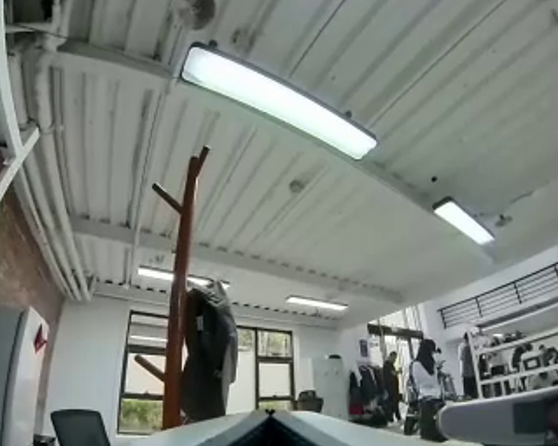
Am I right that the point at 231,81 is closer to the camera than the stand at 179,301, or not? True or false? False
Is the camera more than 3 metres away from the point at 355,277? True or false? True
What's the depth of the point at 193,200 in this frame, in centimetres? 64.2 centimetres
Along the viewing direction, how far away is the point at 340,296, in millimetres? 4330 millimetres
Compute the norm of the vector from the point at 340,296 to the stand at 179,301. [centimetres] 419.9 centimetres
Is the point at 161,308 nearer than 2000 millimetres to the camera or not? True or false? False
